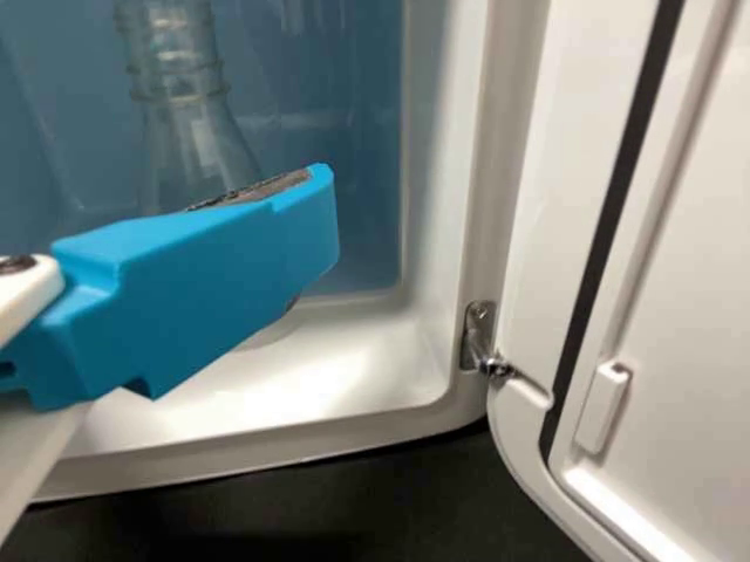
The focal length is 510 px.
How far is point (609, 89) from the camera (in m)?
0.121
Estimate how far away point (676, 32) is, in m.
0.105
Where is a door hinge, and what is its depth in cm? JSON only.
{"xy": [477, 357], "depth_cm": 19.1}
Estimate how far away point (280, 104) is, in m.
0.328
